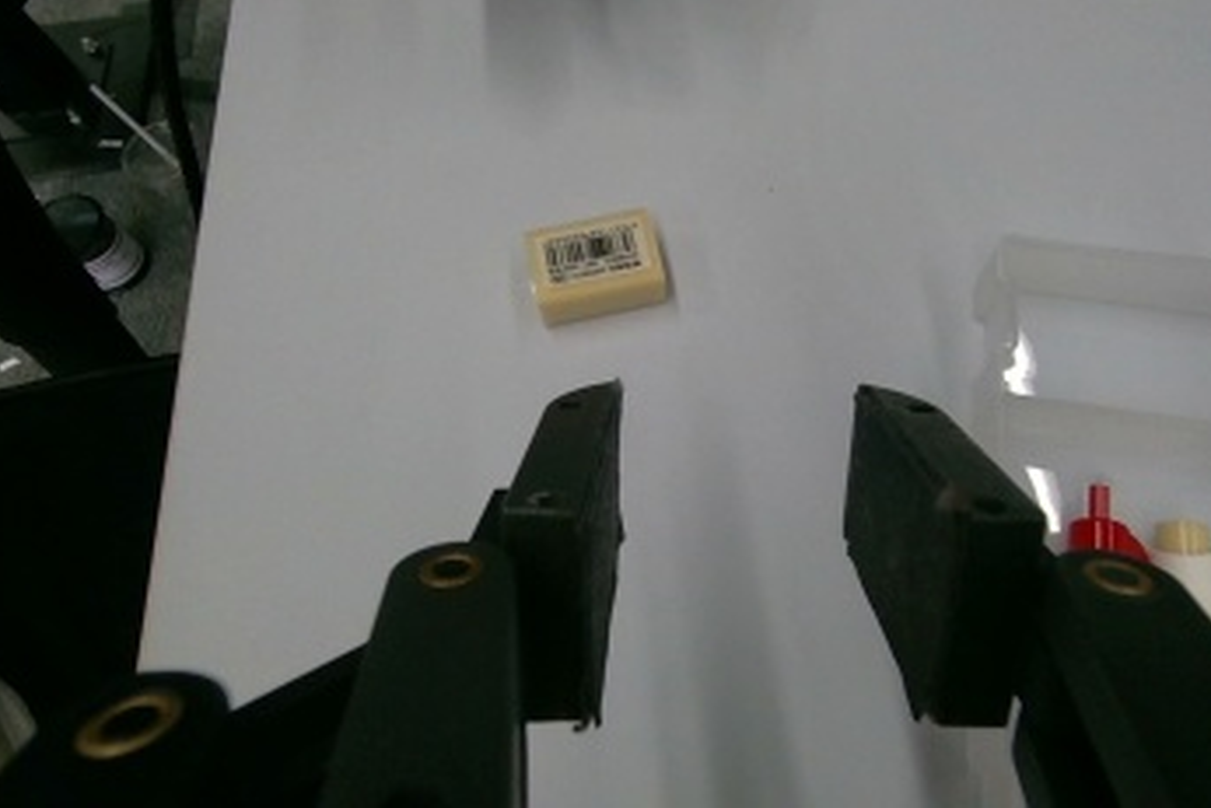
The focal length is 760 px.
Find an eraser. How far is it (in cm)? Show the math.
Location: (600, 267)
Opposite edges: (530, 280), (663, 253)
Apparent size = √((663 − 530)² + (280 − 253)²) = 136 px
Actual size ≈ 3.4 cm
Distance = focal length × actual size ÷ apparent size = 760 × 3.4 ÷ 136 = 19.0 cm
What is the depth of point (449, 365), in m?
0.194
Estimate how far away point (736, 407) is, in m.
0.186
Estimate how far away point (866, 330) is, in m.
0.194
